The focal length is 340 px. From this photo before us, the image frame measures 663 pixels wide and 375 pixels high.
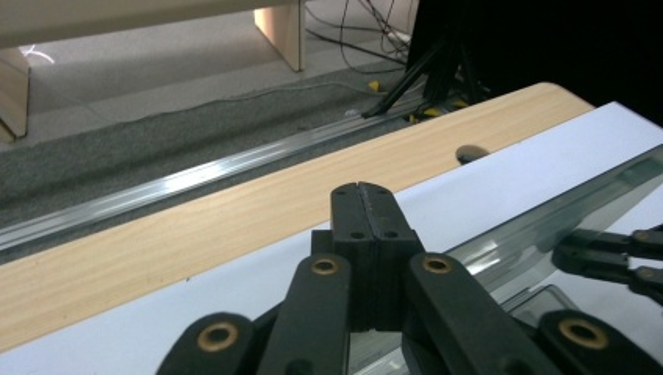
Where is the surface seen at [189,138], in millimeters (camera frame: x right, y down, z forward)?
(-563, -198, 1347)

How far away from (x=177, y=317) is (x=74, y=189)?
46.54 inches

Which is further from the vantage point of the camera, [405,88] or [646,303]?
[405,88]

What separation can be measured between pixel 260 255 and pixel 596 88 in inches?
41.75

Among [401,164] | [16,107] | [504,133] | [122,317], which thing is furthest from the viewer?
[16,107]

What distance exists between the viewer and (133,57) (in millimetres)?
1701

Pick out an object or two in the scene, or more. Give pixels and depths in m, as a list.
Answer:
- floor rail [194,183]: 1.137 m

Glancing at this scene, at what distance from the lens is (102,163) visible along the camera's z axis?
123.8cm

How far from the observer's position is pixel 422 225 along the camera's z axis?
0.331 metres

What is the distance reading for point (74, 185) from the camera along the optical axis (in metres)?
1.170

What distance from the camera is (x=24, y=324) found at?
27.2 centimetres

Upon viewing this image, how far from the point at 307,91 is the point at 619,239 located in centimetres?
148.5

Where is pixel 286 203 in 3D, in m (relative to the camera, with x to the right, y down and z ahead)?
(-0.048, 0.017, 0.366)

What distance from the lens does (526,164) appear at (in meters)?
0.394

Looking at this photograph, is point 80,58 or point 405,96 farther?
point 80,58

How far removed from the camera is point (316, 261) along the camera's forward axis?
0.248 feet

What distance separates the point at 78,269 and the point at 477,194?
0.394 m

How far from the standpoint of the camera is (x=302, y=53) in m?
1.624
